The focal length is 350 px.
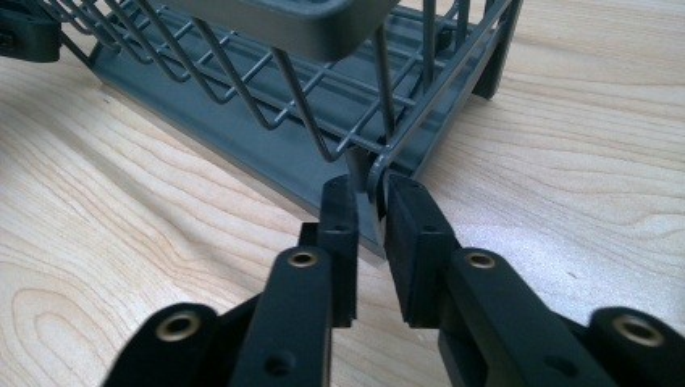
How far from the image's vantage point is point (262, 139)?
153 mm

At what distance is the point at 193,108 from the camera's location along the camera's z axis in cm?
17.6

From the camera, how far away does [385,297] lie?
0.130 metres

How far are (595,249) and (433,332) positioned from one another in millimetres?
65

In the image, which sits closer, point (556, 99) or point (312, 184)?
point (312, 184)

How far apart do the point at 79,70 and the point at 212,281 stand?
0.679ft

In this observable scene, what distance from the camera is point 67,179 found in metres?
0.195

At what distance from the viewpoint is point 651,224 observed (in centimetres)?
12.4

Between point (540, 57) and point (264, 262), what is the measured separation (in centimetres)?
16.3

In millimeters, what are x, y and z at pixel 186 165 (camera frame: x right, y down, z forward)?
(-80, -15, 180)

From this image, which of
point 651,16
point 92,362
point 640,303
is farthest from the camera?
point 651,16

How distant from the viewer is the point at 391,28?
14.9 centimetres

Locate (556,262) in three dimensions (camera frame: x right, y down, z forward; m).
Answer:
(0.077, 0.024, 0.125)

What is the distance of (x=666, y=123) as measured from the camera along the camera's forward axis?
0.142m

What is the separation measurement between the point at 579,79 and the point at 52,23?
10.53 inches

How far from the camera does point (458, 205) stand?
0.142 m

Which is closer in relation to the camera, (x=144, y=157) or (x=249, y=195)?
(x=249, y=195)
